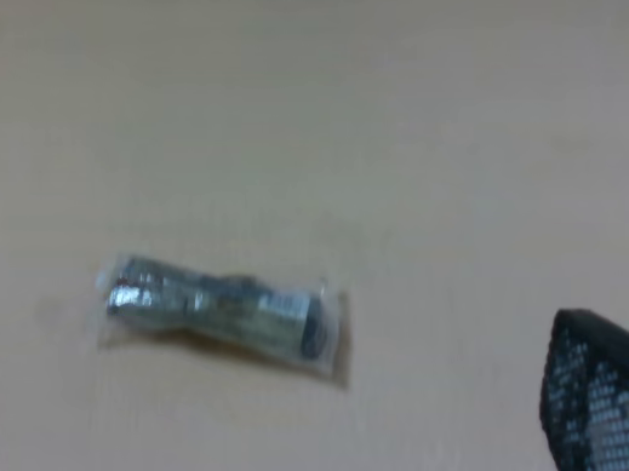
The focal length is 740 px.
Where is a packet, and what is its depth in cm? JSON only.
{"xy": [223, 314], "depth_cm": 37.0}
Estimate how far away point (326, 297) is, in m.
0.415
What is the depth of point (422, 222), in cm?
44.8
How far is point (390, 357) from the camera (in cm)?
39.3
